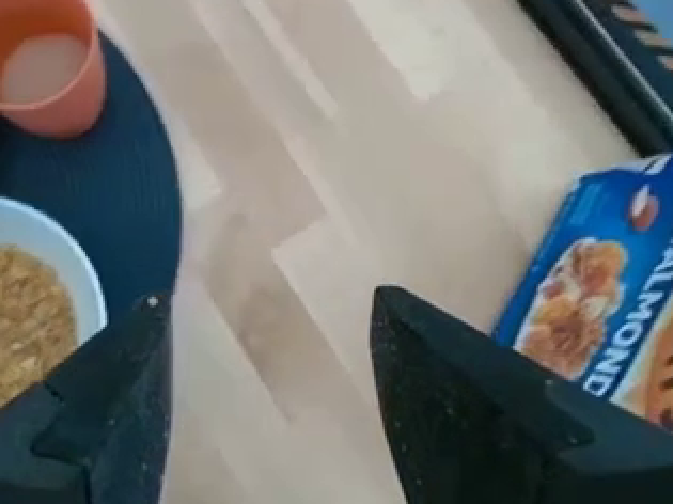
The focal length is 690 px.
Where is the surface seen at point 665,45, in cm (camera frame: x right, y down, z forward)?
(65.0, -42.0, 153.4)

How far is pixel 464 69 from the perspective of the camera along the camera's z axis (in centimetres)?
49.4

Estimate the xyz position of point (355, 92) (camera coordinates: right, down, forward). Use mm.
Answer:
(11, -108, 479)

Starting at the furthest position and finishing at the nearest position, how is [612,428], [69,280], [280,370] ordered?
[280,370] > [69,280] > [612,428]

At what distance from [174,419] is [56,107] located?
0.668 ft

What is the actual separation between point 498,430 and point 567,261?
39.5 cm

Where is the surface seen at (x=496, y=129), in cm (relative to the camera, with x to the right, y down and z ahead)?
(10.4, -8.3, 49.2)

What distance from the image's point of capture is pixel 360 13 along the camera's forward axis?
0.489 metres

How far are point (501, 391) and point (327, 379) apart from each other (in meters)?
0.379

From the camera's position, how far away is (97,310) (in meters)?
0.370

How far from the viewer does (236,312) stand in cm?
44.5

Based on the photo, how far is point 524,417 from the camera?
0.235ft

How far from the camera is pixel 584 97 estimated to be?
1.656 feet

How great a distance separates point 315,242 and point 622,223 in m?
0.176

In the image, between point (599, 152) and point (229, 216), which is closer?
point (229, 216)

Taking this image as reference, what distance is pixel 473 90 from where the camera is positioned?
0.493 m

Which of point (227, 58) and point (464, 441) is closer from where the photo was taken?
point (464, 441)

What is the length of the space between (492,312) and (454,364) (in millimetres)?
399

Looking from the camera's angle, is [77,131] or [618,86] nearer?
[77,131]

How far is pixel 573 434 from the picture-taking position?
0.227 feet

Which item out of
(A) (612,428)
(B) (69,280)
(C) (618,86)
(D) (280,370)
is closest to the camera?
(A) (612,428)

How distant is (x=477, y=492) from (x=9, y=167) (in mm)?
425

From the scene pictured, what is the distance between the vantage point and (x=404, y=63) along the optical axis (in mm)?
488
